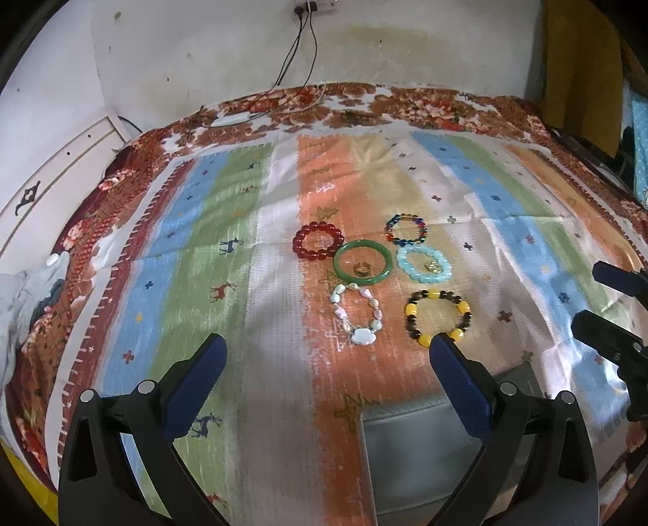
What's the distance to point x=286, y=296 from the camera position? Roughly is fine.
28 cm.
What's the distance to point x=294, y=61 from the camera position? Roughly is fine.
71 cm.
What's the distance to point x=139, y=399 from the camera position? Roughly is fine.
5 cm.
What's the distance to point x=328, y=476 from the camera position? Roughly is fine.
15 cm.
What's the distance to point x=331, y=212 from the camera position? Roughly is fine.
38 cm.
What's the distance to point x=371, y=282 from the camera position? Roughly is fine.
28 cm.
